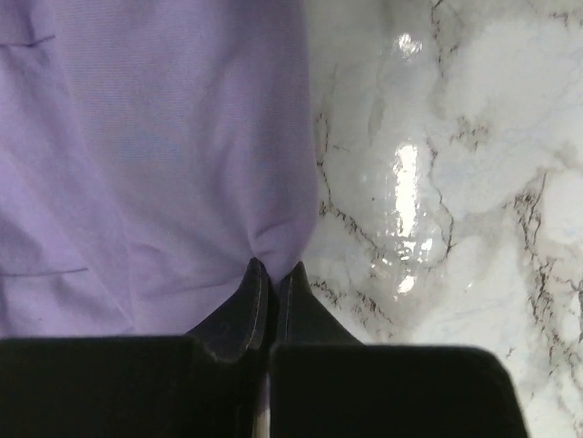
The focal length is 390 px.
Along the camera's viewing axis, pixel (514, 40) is 15.7 centimeters out.
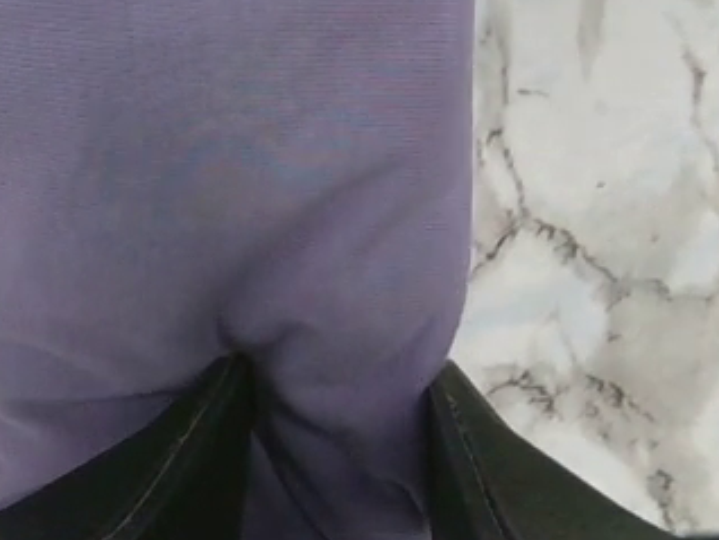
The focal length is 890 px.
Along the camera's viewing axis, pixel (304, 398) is 13.8 centimeters out.
